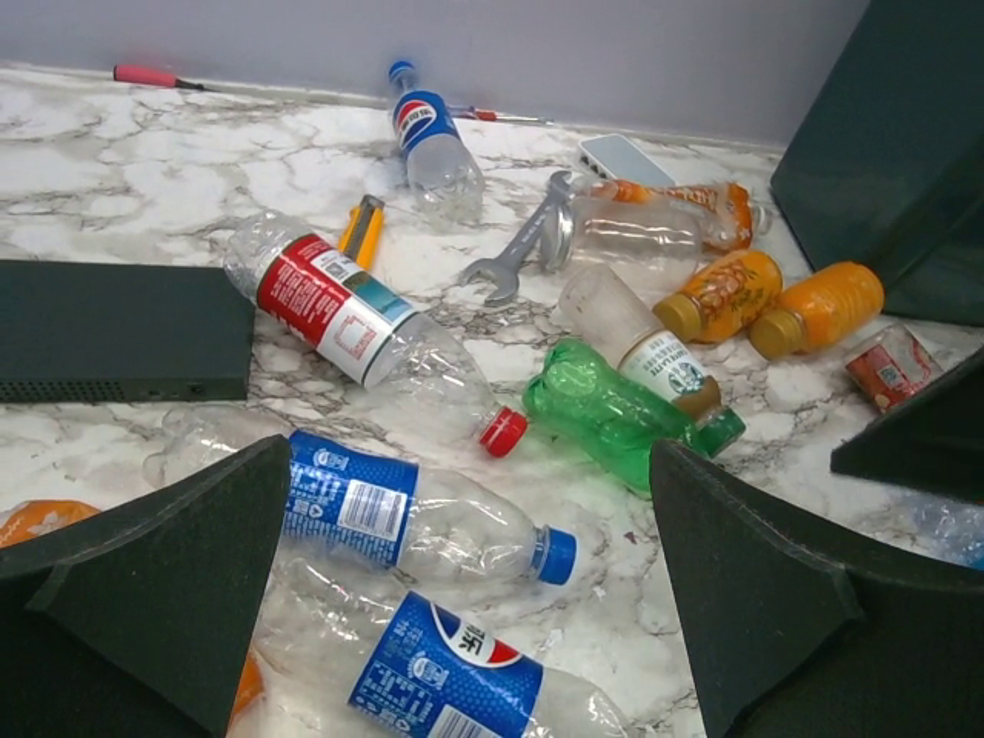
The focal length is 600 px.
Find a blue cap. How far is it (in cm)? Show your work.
Position in the image: (558, 545)
Edges: (550, 583), (560, 530)
Apparent size = √((560 − 550)² + (583 − 530)²) = 54 px
Physical size ≈ 2.9 cm
Distance = focal length × physical size / apparent size = 600 × 2.9 / 54 = 32.2 cm
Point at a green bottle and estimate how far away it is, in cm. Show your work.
Position in the image: (578, 398)
Edges: (591, 456), (641, 386)
Apparent size = √((641 − 591)² + (456 − 386)²) = 86 px
Physical size ≈ 5.7 cm
Distance = focal length × physical size / apparent size = 600 × 5.7 / 86 = 39.8 cm
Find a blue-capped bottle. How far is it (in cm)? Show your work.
Position in the image: (446, 177)
Edges: (404, 156), (457, 132)
Apparent size = √((457 − 404)² + (156 − 132)²) = 58 px
Physical size ≈ 5.3 cm
Distance = focal length × physical size / apparent size = 600 × 5.3 / 58 = 54.8 cm
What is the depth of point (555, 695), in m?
0.283
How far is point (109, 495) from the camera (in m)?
0.342
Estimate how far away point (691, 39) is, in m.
0.674
